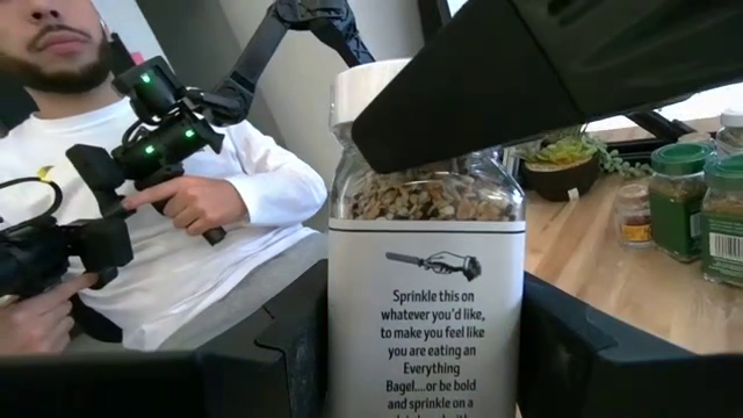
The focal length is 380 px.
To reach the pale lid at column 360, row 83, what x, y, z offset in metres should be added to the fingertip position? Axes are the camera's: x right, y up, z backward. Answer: (-0.014, 0.045, 0.032)
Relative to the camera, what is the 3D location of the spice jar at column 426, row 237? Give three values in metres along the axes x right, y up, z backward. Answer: (0.009, -0.005, -0.072)
